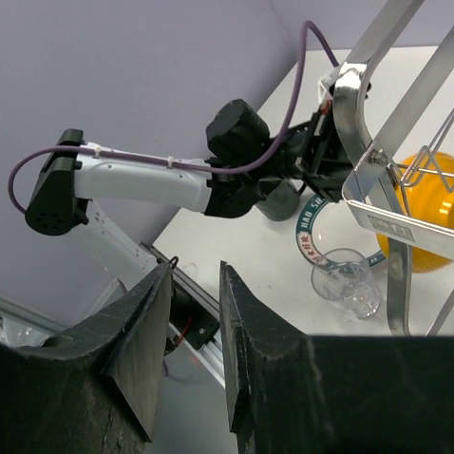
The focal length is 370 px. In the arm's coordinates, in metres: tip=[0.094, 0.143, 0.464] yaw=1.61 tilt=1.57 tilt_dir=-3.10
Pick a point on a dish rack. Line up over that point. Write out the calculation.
Dish rack: at (375, 179)
Going straight down, the gripper lands at: (435, 445)
Offset right in the picture: about 0.067 m, after correcting for the viewing angle (in raw pixels, the point is left of the landing spot)
Offset up in the picture: about 0.117 m
Picture right, in the arm's axes = (cos(yaw), sin(yaw)) = (cos(1.61), sin(1.61)) = (-0.039, 0.999)
Picture up, in the arm's axes = (-sin(yaw), cos(yaw)) = (-0.999, -0.039)
Move = offset right * picture right + offset up * picture up = 0.067 * (-0.039, 0.999) + 0.117 * (-0.999, -0.039) = (-0.119, 0.062) m
New position = tip + move = (0.094, 0.143) + (-0.119, 0.062) = (-0.025, 0.205) m
Length of the move = sqrt((-0.119)^2 + 0.062^2) = 0.134 m
Lined up before moving (within 0.02 m)? 0.134 >= 0.02, so no
